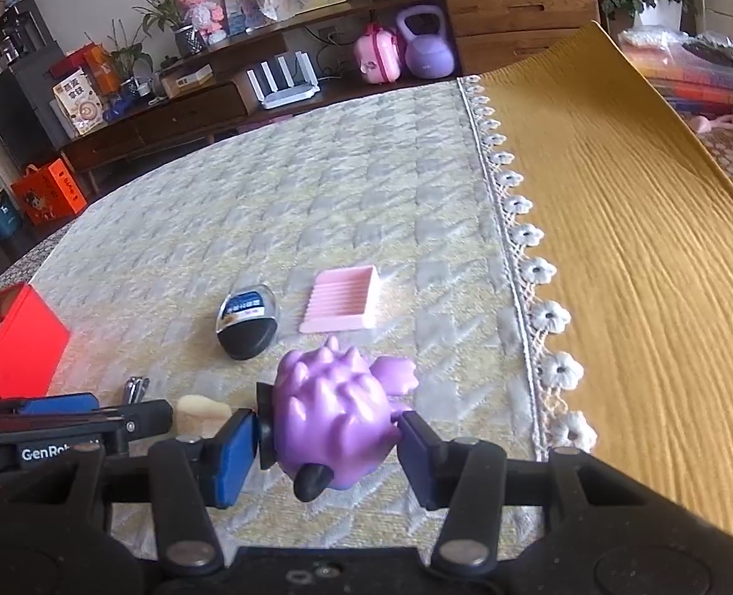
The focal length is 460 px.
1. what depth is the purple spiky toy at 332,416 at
12.5 cm
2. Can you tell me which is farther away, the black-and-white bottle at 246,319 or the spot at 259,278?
the spot at 259,278
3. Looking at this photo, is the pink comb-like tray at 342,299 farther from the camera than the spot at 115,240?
no
